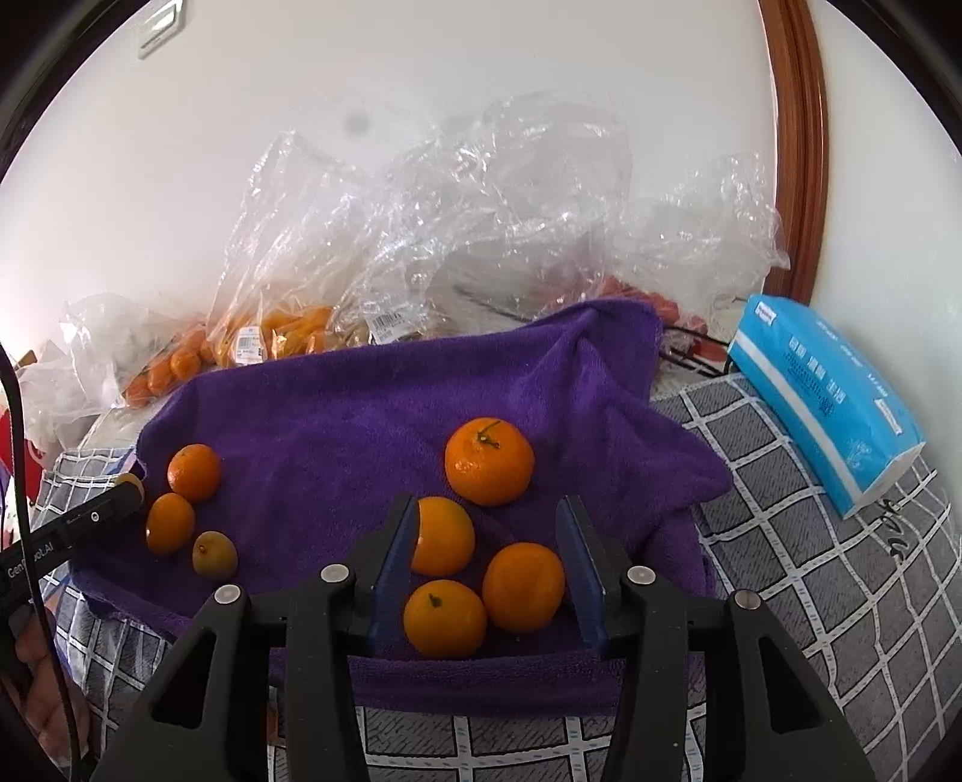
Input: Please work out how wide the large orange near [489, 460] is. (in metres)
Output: About 0.041 m.
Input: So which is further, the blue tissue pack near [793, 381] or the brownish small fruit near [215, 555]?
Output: The blue tissue pack lies farther out.
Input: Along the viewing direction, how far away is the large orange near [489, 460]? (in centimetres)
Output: I'd say 16.1 cm.
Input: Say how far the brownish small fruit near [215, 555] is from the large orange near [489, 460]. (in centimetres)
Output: 14.7 cm
